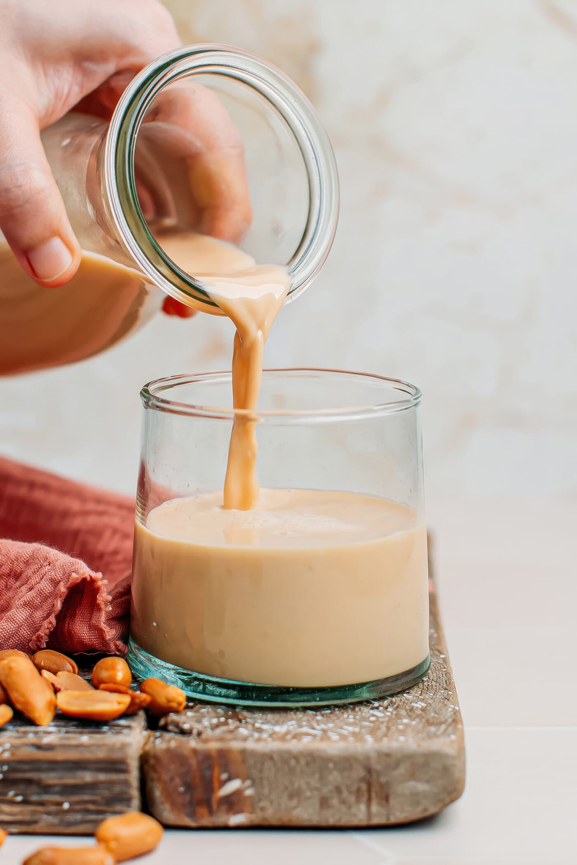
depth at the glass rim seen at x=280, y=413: 0.368 m.
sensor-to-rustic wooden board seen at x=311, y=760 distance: 0.344 m.
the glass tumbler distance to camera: 0.364 m.
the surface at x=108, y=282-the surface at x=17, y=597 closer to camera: The surface at x=17, y=597.
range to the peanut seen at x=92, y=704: 0.358 m.
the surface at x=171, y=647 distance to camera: 0.379 m.
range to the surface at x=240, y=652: 0.368 m.
